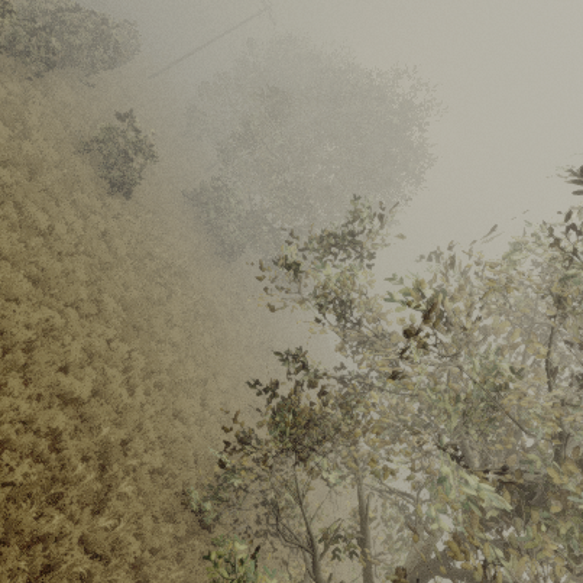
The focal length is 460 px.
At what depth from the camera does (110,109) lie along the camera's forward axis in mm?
24915

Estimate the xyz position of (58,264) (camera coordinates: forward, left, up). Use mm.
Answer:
(12099, 6338, 740)

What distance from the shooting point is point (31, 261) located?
37.3 ft

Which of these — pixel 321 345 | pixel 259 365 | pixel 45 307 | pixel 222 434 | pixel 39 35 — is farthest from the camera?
pixel 321 345

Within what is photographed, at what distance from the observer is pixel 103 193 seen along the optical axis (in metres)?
17.3

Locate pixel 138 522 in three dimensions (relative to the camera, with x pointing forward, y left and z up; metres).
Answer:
(9.74, 3.36, -5.02)

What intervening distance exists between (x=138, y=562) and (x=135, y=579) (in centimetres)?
48

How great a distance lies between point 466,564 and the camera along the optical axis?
522cm

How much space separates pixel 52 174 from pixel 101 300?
4474mm

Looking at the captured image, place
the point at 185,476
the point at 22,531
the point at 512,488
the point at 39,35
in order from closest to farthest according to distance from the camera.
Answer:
the point at 512,488, the point at 22,531, the point at 185,476, the point at 39,35

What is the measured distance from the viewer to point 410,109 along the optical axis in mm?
25550

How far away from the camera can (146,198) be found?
21.5m

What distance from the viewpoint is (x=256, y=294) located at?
31.2 m

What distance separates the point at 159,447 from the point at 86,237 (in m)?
7.03

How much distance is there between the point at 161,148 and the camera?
1168 inches

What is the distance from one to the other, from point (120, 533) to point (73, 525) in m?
1.38

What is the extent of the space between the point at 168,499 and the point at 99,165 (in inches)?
537

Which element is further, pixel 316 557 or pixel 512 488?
pixel 316 557

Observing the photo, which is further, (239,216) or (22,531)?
(239,216)

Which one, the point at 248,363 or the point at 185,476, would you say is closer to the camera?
the point at 185,476
